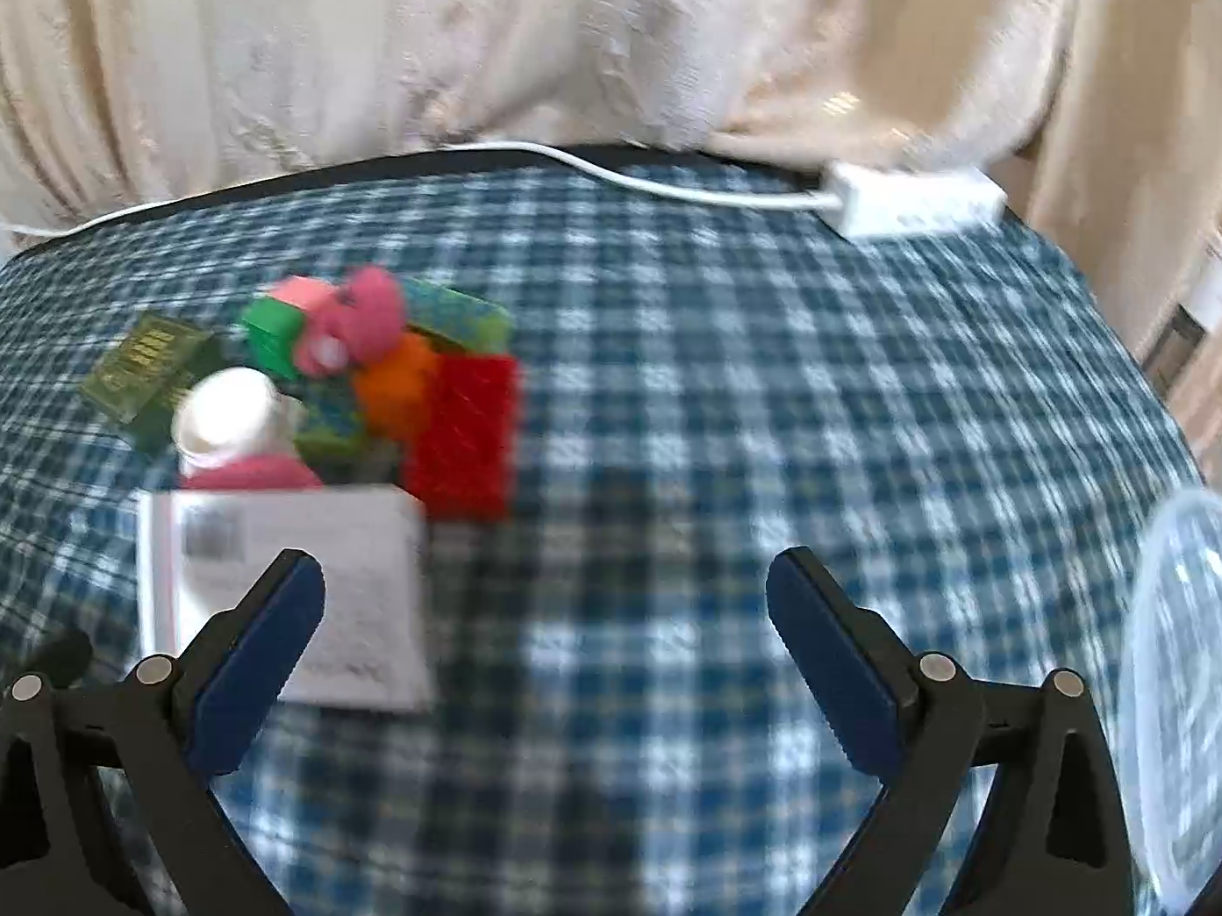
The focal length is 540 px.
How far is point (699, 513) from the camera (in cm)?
18.8
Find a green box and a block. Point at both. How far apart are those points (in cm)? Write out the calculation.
Green box: pixel (139, 382), depth ≈ 20.5 cm
Block: pixel (460, 458), depth ≈ 18.4 cm
Gap in the image plane ≈ 16.8 cm
Depth gap = 20.5 − 18.4 = 2.1 cm
Distance = √(gap in the image plane² + depth gap²) = √(16.8² + 2.1²) = 16.9 cm
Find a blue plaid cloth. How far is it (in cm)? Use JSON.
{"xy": [743, 386], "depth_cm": 22.9}
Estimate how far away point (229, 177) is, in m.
0.420
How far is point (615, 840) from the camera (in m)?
0.115
